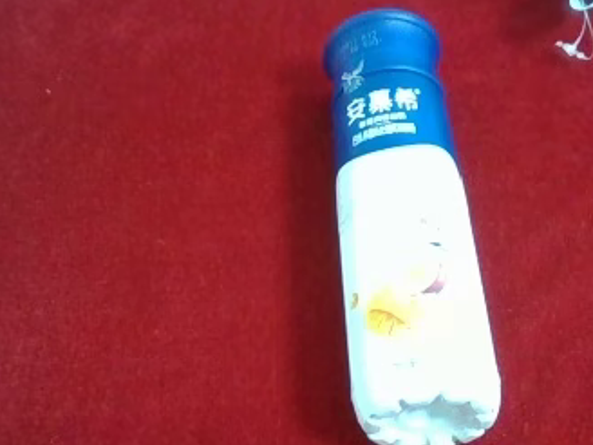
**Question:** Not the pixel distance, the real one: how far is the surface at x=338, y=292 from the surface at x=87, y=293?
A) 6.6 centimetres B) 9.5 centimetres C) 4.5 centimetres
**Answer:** B)

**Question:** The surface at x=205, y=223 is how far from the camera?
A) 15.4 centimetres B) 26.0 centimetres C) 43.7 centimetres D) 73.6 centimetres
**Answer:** C)

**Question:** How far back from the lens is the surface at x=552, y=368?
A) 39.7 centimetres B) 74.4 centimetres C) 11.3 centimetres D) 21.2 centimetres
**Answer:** A)

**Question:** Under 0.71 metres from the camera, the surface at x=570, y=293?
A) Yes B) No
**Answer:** A)

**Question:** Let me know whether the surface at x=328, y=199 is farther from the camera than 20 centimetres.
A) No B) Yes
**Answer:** B)

